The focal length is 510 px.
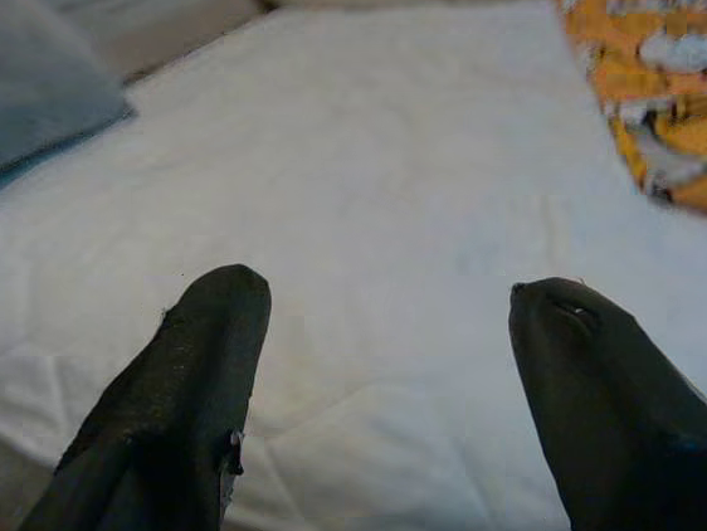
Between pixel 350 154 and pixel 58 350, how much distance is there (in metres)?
0.342

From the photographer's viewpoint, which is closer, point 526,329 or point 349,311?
point 526,329

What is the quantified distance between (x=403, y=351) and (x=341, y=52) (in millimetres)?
697

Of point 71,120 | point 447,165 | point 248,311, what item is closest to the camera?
point 248,311

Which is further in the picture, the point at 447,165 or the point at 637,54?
the point at 637,54

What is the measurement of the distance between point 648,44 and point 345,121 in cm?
47.4

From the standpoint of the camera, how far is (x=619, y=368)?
68 mm

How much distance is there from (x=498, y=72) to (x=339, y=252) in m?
0.462

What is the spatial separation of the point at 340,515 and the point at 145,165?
457 mm

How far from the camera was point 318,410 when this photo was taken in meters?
0.325

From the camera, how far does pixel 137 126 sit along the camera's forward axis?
0.706 metres

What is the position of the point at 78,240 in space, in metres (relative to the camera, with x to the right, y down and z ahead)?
(-0.260, -0.023, 0.479)

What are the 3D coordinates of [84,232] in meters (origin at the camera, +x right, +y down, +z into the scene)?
(-0.259, -0.032, 0.489)

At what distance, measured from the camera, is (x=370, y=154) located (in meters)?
0.563

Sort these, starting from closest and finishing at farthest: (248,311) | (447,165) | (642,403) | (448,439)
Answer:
(642,403) → (248,311) → (448,439) → (447,165)

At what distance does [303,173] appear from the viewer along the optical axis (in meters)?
0.543

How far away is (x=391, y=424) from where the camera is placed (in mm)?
313

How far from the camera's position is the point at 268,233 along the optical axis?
1.509ft

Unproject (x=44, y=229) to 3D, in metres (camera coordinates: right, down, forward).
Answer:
(-0.306, -0.035, 0.500)

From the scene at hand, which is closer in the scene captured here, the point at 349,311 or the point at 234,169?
the point at 349,311

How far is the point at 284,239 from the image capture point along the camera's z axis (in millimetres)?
449

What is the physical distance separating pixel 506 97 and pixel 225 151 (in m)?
0.363

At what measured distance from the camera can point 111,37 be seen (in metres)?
0.842
